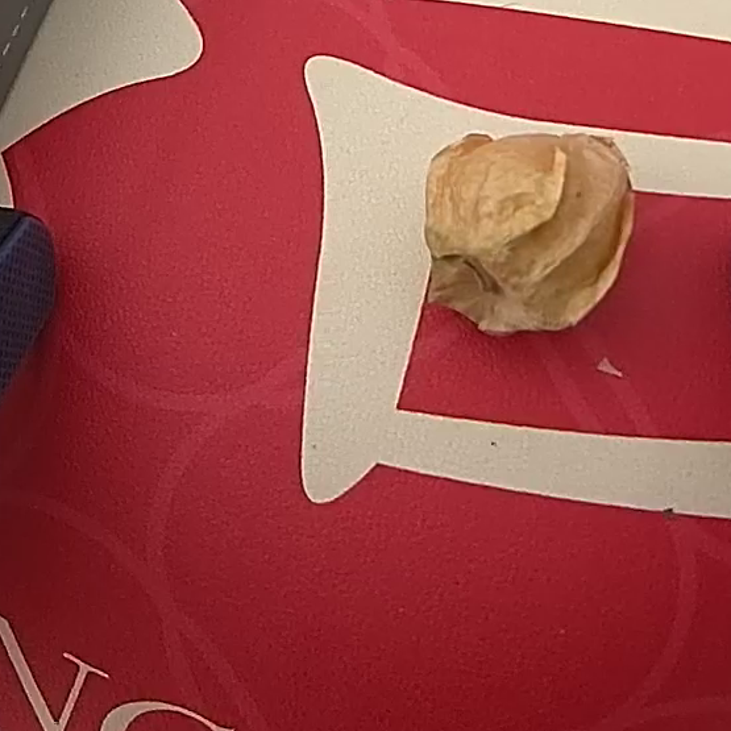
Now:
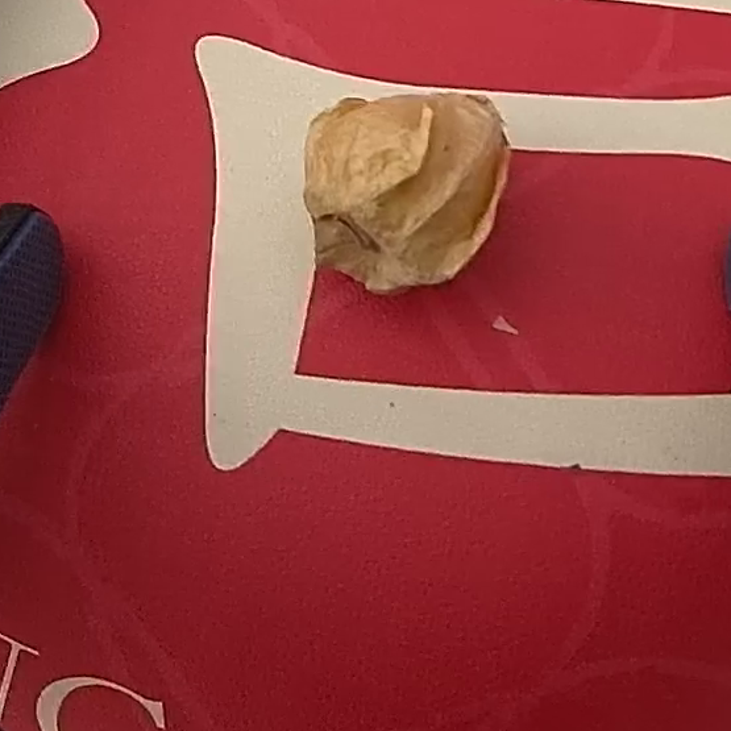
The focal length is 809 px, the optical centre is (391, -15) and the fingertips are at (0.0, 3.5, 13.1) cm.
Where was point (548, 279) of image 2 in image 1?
[656, 324]
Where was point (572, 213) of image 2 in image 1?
[682, 258]
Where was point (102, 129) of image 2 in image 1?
[202, 146]
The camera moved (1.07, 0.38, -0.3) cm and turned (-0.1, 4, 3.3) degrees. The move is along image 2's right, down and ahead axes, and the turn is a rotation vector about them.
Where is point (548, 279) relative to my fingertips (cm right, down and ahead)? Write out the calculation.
Same point in image 1: (656, 324)
Lens distortion: too large to triangulate
Depth: about 11.2 cm
Right of the camera: about 2.3 cm
Down from the camera: about 4.3 cm
From the fingertips = (right, down, depth) - fingertips = (2.3, 4.3, 11.2) - (0.0, 3.5, 13.1) = (2.3, 0.8, -1.9) cm
Would closing now pinch that exact spot? maybe
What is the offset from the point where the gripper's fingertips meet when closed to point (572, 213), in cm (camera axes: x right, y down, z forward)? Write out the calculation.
Same point in image 1: (682, 258)
Lens distortion: too large to triangulate
Depth: about 11.8 cm
Right of the camera: about 2.8 cm
Down from the camera: about 3.5 cm
From the fingertips = (right, down, depth) - fingertips = (2.8, 3.5, 11.8) - (0.0, 3.5, 13.1) = (2.8, 0.0, -1.3) cm
Would closing now pinch that exact spot? maybe
